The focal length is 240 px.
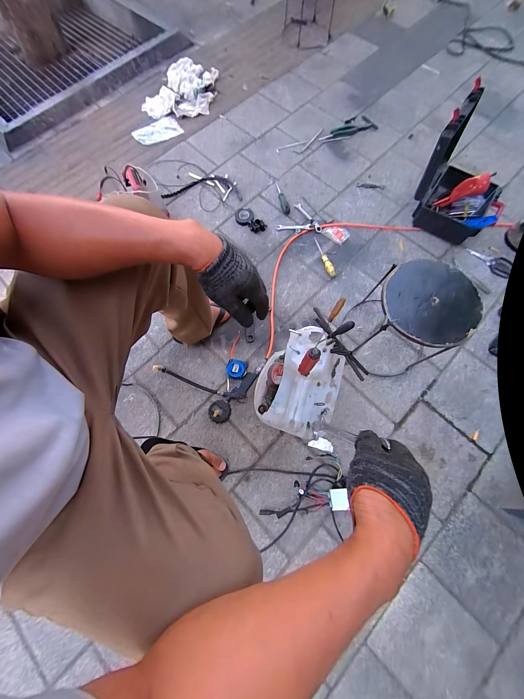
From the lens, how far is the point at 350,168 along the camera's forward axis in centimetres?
107.9

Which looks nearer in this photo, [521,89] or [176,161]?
[176,161]

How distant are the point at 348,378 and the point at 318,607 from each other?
2.231 feet

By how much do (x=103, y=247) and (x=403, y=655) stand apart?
1094 millimetres

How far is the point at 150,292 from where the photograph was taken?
0.416m

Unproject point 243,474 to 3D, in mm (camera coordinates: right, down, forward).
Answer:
(-58, 386, 743)

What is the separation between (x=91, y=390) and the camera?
15.02 inches

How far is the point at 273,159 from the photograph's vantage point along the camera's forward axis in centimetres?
111.4

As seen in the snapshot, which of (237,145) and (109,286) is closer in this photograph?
(109,286)

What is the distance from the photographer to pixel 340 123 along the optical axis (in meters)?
1.173

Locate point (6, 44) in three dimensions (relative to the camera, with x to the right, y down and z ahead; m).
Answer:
(-1.460, -1.739, 1.375)

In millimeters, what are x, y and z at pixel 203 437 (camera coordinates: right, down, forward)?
(-186, 281, 772)

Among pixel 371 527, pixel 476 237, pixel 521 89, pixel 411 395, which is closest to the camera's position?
pixel 371 527

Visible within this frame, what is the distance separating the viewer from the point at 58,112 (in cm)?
114.6

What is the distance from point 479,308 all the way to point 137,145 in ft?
4.865

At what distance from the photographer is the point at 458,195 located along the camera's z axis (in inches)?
37.45

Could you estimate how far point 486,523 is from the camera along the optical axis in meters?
0.674

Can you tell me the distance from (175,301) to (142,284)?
162mm

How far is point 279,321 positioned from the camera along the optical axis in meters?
0.885

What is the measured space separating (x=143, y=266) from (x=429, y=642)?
1.079m

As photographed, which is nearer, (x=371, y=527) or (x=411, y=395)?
(x=371, y=527)

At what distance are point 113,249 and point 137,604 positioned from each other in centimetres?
39.3

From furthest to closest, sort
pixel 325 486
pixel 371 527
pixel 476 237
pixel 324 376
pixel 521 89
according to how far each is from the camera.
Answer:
pixel 521 89
pixel 476 237
pixel 325 486
pixel 324 376
pixel 371 527
